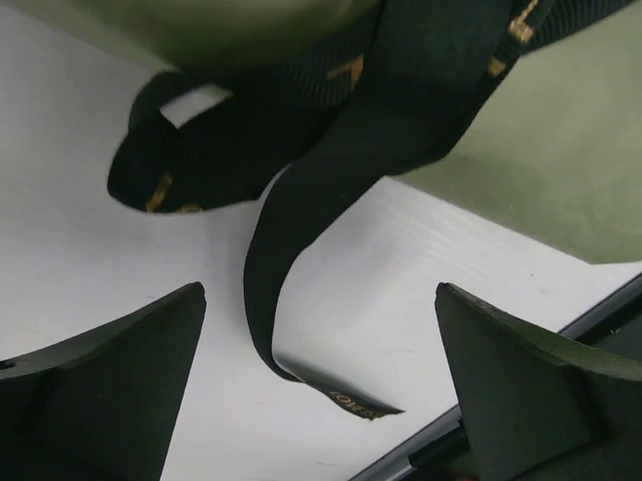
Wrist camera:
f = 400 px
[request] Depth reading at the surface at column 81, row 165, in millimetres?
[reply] 135
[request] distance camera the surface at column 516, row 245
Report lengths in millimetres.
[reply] 196
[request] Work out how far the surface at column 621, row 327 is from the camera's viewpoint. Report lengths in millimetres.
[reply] 259
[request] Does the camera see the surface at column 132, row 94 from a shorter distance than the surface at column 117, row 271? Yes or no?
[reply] yes
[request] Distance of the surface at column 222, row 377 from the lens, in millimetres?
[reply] 226
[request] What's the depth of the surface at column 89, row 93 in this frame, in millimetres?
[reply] 121
